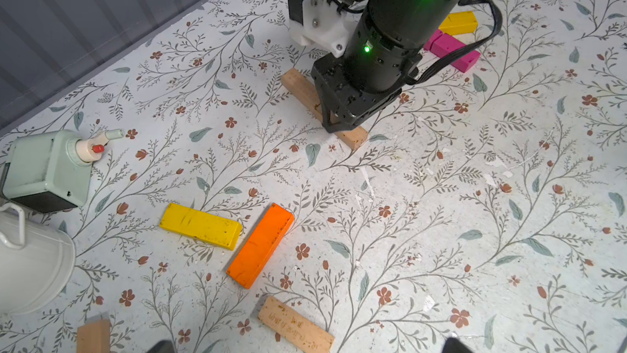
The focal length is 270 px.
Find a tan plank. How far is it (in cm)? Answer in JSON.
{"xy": [312, 339], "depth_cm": 25.1}
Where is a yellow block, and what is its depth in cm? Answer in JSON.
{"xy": [184, 221], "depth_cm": 30.5}
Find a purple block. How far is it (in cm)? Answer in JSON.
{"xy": [445, 43], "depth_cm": 38.3}
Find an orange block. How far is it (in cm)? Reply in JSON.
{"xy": [258, 248], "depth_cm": 28.9}
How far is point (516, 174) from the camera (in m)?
0.317
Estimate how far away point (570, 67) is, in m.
0.371
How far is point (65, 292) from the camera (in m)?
0.298
